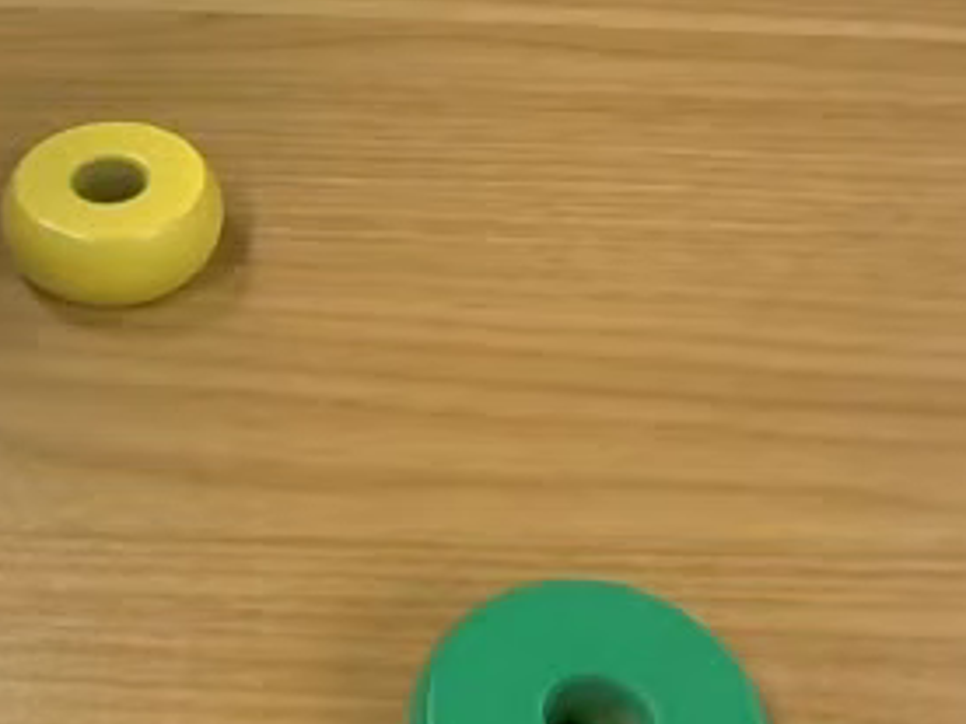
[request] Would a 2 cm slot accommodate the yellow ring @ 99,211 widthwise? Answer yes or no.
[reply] no
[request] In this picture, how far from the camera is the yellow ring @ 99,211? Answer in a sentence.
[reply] It's roughly 29.2 cm from the lens.
